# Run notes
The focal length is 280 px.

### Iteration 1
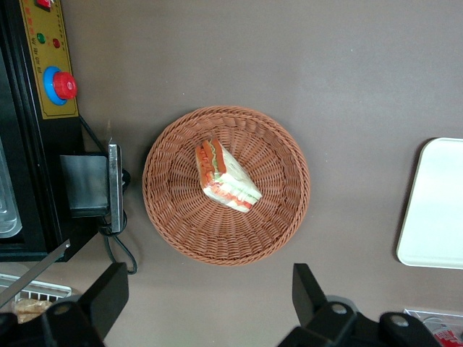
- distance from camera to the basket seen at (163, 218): 52.3 centimeters
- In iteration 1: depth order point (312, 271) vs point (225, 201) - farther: point (312, 271)

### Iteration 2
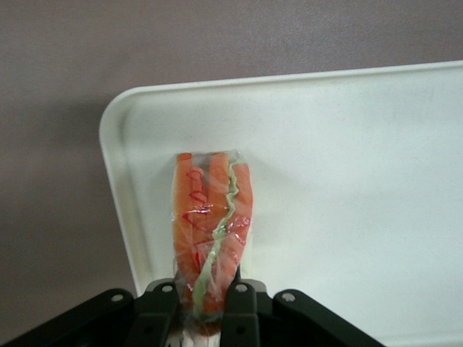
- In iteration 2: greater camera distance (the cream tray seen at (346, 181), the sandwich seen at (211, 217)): the cream tray

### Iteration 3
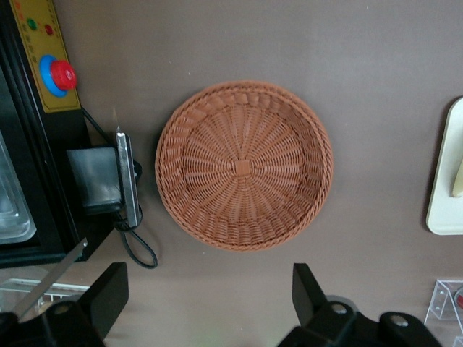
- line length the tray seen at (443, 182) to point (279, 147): 31.8 centimeters
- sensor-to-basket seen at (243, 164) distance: 50.7 centimeters
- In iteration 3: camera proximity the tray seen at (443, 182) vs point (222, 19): point (222, 19)
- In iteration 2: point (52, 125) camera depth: 19.9 centimeters
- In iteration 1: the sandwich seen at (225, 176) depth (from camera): 40.4 centimeters
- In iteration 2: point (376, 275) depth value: 24.9 centimeters
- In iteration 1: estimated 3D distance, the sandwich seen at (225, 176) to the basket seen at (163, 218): 18.7 centimeters
